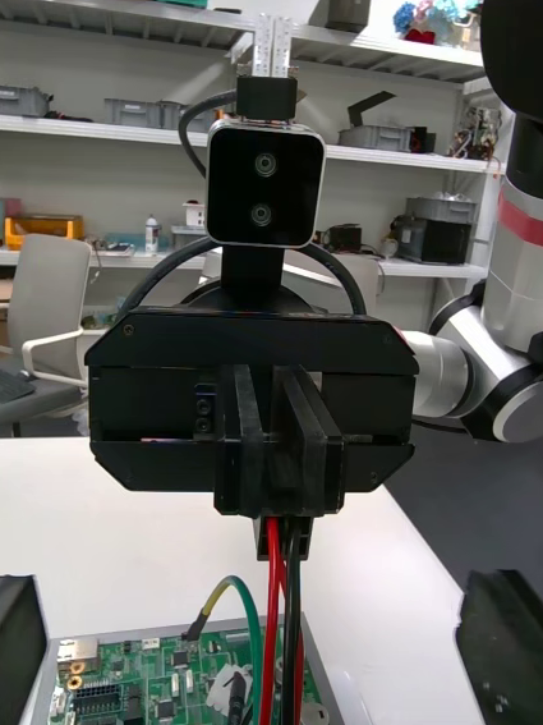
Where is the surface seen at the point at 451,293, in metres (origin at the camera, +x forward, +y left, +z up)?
(3.390, -1.212, 0.465)

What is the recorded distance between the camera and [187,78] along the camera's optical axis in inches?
108.63

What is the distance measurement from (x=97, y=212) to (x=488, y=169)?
7.551 ft

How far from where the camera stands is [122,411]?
17.2 centimetres

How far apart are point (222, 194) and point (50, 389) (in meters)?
1.77

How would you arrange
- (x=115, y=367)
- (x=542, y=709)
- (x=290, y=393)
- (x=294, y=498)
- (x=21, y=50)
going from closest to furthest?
(x=542, y=709)
(x=294, y=498)
(x=290, y=393)
(x=115, y=367)
(x=21, y=50)

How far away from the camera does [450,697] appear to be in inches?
19.75

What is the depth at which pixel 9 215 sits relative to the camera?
2572 millimetres

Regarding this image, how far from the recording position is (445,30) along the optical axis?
2.60 metres

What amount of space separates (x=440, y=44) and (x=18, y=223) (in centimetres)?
235.1

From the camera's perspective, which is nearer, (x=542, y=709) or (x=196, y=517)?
(x=542, y=709)

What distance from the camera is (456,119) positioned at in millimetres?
3116

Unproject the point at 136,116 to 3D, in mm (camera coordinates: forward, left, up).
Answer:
(2389, 652, 1183)

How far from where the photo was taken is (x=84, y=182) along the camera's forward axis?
109.74 inches

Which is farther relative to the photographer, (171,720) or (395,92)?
(395,92)

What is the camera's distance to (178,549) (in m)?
0.68

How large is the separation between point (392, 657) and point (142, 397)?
1.684 feet

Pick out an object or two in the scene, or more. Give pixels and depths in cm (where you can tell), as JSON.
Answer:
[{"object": "board", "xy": [128, 710], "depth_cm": 30.6}, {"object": "wires", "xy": [275, 620]}]
